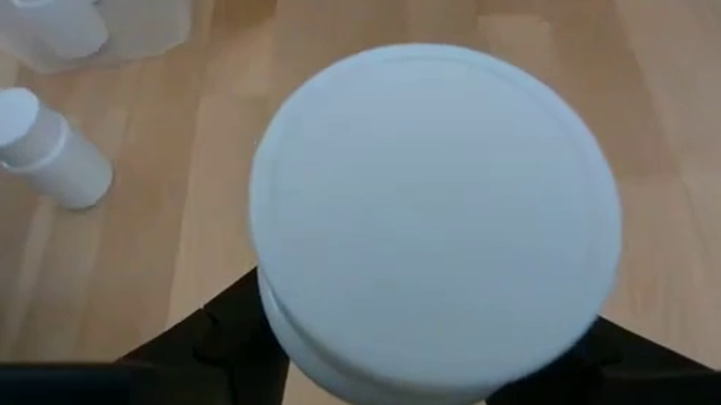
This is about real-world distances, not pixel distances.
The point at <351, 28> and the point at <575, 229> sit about twenty-nine centimetres from each other.
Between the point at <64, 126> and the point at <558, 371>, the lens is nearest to the point at <558, 371>.
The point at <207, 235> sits twenty-six centimetres from the camera.
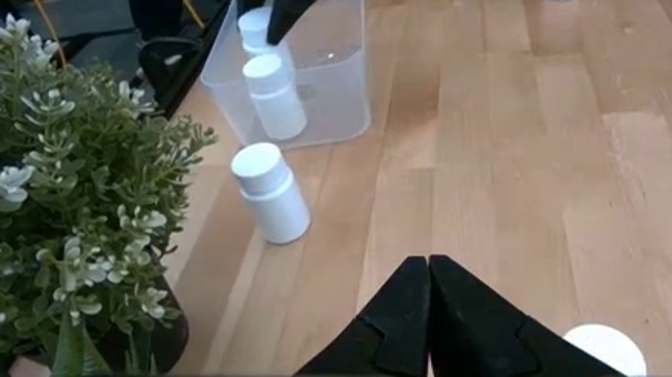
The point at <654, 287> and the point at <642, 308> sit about two centimetres from each other.
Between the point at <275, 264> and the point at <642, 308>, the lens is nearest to the point at <642, 308>.
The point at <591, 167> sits thirty-six centimetres from the camera.
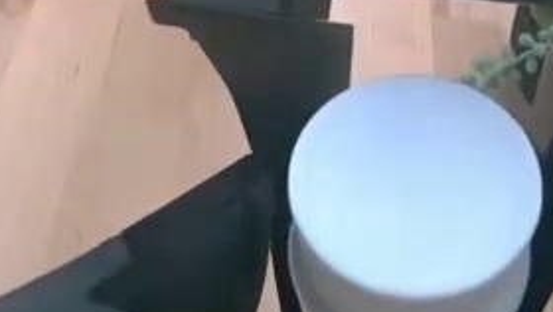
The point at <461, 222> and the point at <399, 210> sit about one centimetre from each other.
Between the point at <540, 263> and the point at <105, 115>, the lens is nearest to the point at <540, 263>.
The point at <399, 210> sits nine centimetres from the camera.
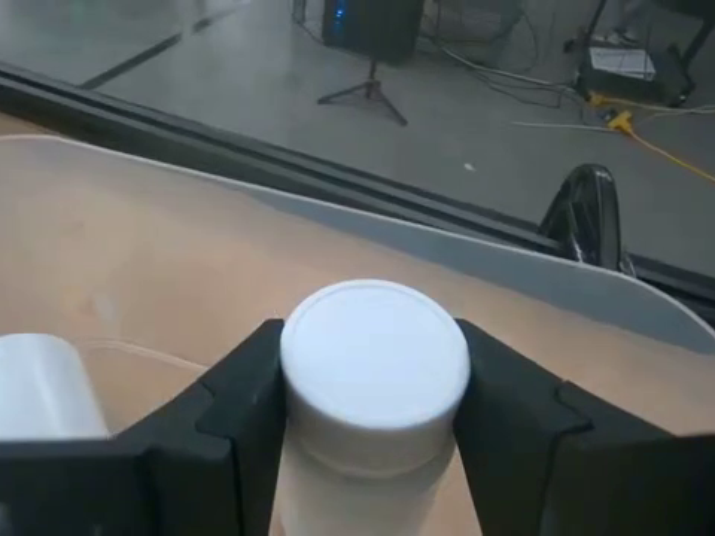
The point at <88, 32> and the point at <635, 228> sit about two hundred sixty-four centimetres from each other.
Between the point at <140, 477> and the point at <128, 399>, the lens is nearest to the point at <140, 477>.
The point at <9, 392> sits twelve centimetres from the camera.
